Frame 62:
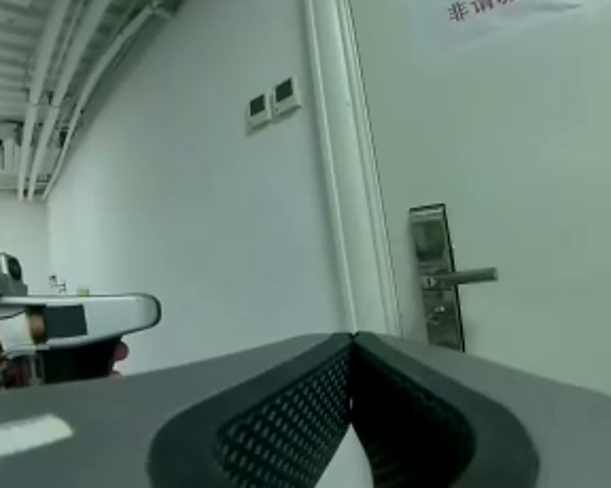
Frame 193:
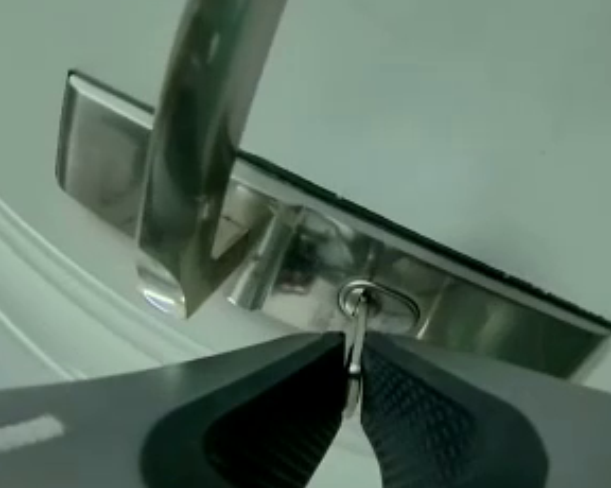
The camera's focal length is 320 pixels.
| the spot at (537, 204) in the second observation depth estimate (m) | 0.1 |
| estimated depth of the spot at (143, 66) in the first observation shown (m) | 1.4 |
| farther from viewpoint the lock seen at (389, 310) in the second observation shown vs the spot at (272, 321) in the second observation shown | spot at (272, 321) in the second observation shown |
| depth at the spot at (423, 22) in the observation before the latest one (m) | 0.5 |
